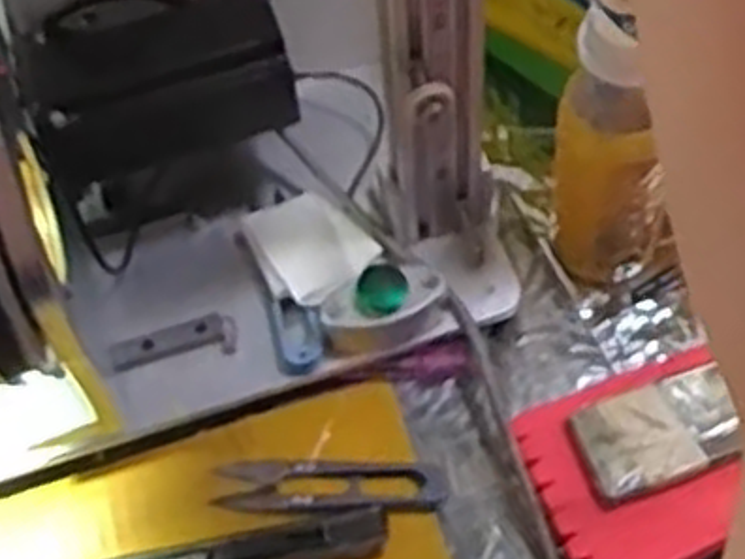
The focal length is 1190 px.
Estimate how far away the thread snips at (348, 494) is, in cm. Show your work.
Opposite edges: (214, 497), (447, 495)
Real size: about 10.2 cm
Apparent size = sqrt((447 - 214)^2 + (497 - 495)^2) = 233 px
Distance = focal length * real size / apparent size = 1190 * 10.2 / 233 = 52.1 cm
